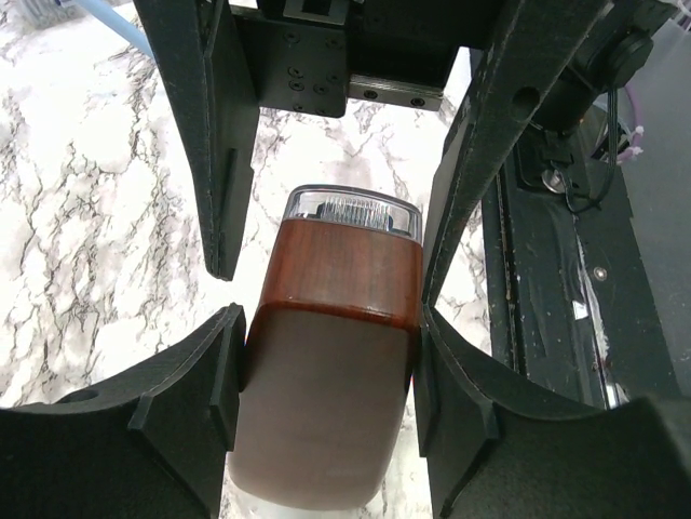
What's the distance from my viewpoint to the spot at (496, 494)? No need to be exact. approx. 0.07 m
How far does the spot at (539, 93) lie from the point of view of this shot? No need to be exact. approx. 0.11 m
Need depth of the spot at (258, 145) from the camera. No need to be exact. approx. 0.38 m
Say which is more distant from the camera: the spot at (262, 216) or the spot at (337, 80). the spot at (262, 216)
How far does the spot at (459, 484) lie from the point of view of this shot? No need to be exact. approx. 0.08 m
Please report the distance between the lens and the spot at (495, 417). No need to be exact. approx. 0.06 m
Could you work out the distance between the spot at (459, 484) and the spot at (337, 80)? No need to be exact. approx. 0.14 m
